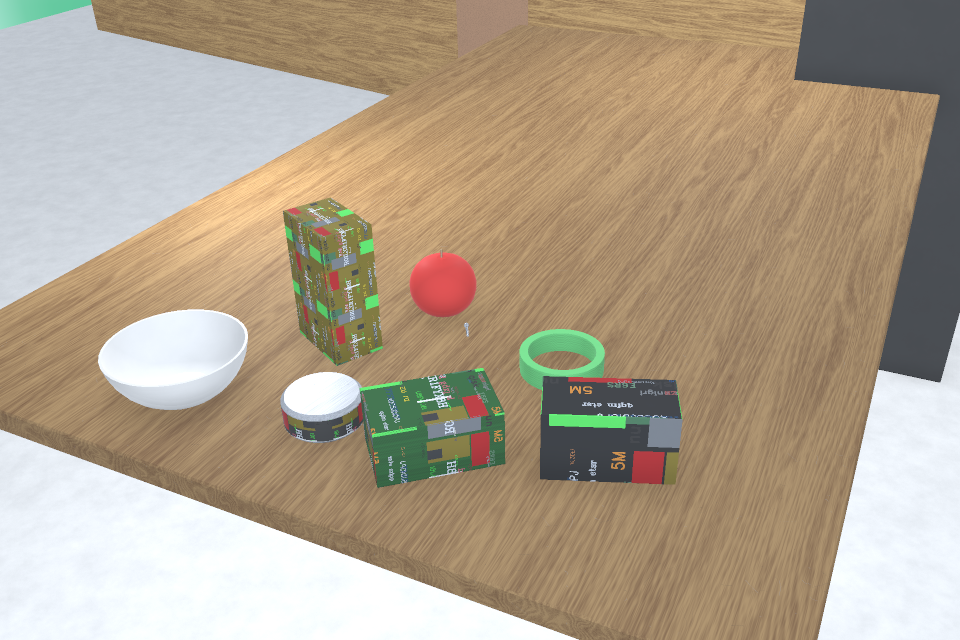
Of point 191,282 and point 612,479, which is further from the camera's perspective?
point 191,282

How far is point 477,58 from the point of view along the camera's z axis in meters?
2.177

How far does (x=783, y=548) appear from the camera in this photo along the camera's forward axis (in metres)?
0.804

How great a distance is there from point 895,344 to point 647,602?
162.5 cm

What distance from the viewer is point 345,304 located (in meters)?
1.038

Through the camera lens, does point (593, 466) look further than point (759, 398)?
No

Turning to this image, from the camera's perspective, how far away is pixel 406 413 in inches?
34.59

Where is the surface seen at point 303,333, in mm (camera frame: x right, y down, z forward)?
(-213, 16, 1124)

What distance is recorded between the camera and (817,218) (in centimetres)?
137.8

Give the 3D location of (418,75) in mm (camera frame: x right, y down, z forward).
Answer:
(-263, -1044, 3982)

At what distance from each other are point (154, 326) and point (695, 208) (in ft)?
2.639

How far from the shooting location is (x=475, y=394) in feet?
2.961

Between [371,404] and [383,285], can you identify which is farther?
[383,285]

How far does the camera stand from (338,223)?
3.335 feet

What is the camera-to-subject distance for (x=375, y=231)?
1.376 metres

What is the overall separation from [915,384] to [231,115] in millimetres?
2916

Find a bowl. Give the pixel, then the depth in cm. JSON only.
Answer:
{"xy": [175, 358], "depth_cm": 106.5}

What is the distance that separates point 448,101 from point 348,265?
967mm
